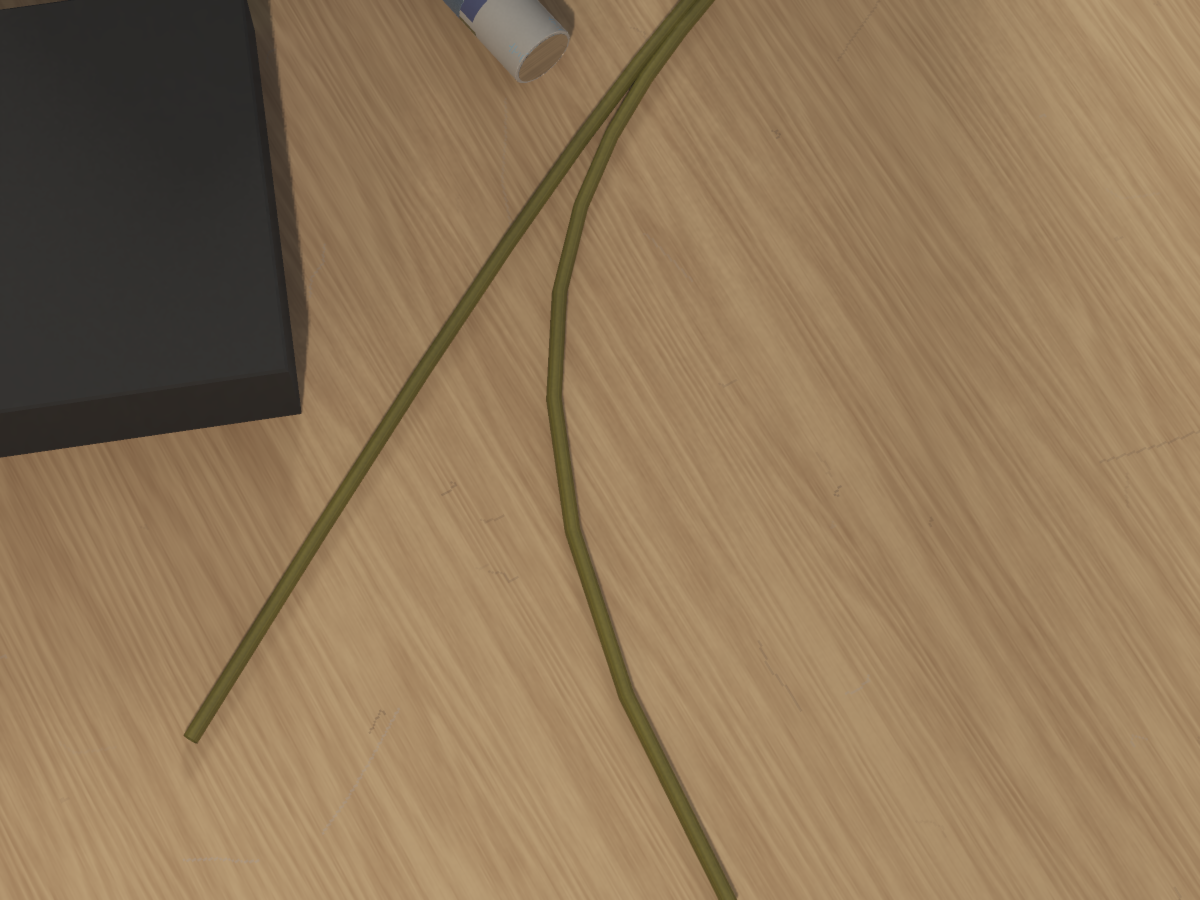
Question: Check whether the distance from the camera to the surface at (46, 157) is below 100 centimetres.
Options: Yes | No
Answer: Yes

Question: Estimate how far from the lens the surface at (972, 749) is.
Options: 34.0 centimetres | 73.7 centimetres
Answer: 73.7 centimetres

Question: Quick sanity check: the surface at (1147, 380) more than 30 centimetres out from the camera?
Options: Yes | No
Answer: Yes

Question: Estimate the camera's range to the surface at (496, 475).
Options: 46.4 centimetres | 76.7 centimetres
Answer: 76.7 centimetres

Question: How much distance separates the camera from the surface at (261, 192)?
Options: 42.1 centimetres | 138.2 centimetres | 76.3 centimetres | 250.3 centimetres
Answer: 76.3 centimetres

